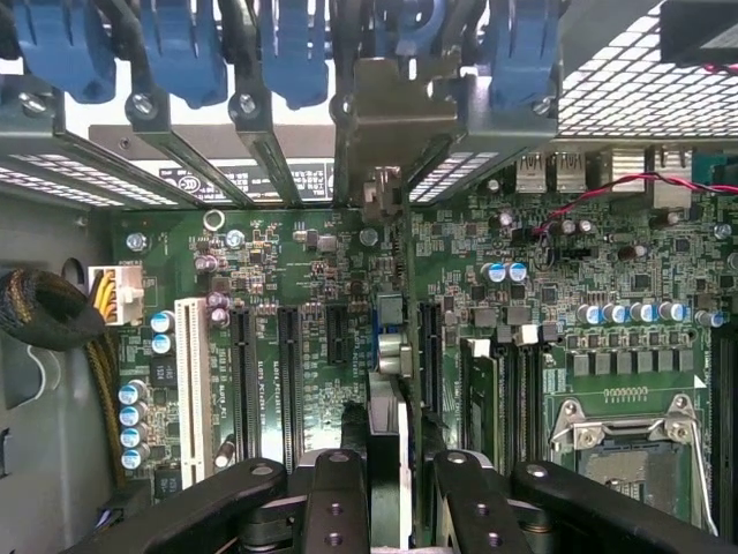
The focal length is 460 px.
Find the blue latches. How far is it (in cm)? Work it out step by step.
Position in the image: (290, 47)
Opposite edges: (262, 55), (324, 52)
Size in the image = √((324 − 262)² + (55 − 52)²) = 62 px
Real size ≈ 1.1 cm
Depth = focal length × real size ÷ size in the image = 460 × 1.1 ÷ 62 = 8.2 cm
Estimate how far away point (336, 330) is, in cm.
19.8
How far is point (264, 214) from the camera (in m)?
0.199
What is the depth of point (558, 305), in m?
0.210
